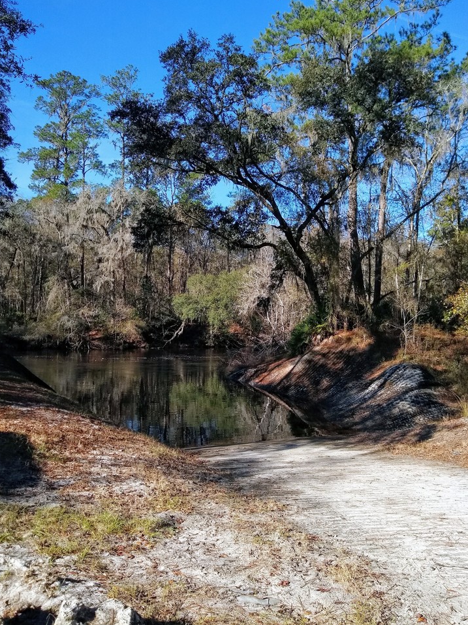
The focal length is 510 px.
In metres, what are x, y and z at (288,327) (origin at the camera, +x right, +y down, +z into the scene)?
(3.31, 0.90, 30.67)

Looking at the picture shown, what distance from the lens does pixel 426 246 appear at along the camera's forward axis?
2255cm

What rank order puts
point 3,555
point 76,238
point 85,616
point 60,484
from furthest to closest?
point 76,238, point 60,484, point 3,555, point 85,616

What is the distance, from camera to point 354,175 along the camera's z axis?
20.8 meters

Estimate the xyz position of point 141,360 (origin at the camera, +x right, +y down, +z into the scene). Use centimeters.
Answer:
(-692, 356, 3812)

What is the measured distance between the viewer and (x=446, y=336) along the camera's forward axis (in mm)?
20938

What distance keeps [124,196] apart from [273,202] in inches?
1149

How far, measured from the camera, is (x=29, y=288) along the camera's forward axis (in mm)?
48754

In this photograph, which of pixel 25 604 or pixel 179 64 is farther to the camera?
pixel 179 64

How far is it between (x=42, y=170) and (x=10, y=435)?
5156 centimetres

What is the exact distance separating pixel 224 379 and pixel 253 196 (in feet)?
42.5

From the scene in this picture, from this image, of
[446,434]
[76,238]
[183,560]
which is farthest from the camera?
[76,238]

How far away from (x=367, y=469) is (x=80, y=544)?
6166mm

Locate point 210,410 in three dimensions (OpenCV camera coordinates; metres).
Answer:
(-0.96, 3.99, 20.78)

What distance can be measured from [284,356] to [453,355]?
11.2 metres

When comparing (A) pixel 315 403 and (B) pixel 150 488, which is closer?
(B) pixel 150 488

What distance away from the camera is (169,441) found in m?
15.0

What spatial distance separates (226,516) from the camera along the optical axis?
5.69 meters

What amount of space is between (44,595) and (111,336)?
42153 millimetres

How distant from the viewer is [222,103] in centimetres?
1838

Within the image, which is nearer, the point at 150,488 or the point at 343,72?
the point at 150,488

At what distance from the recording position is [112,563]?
4.22 meters

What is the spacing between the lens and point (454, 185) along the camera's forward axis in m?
22.6
